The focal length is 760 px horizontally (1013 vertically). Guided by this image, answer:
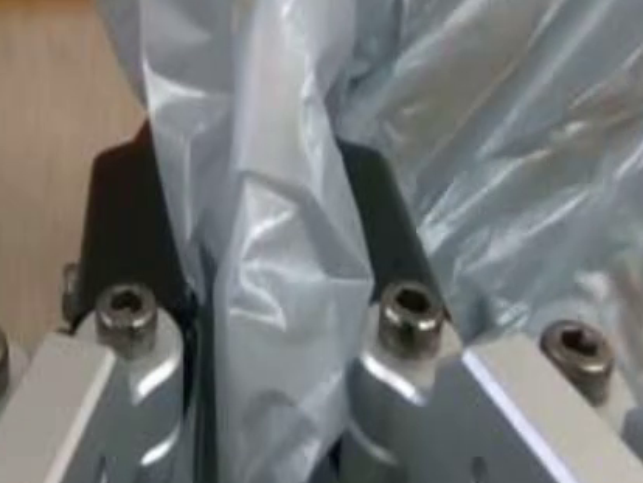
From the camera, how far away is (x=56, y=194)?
0.407 m

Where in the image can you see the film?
(281, 185)

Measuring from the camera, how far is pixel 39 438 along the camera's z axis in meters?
0.074

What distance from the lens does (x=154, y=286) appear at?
0.103 metres

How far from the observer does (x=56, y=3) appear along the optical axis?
444 millimetres

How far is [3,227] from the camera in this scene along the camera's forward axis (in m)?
0.392
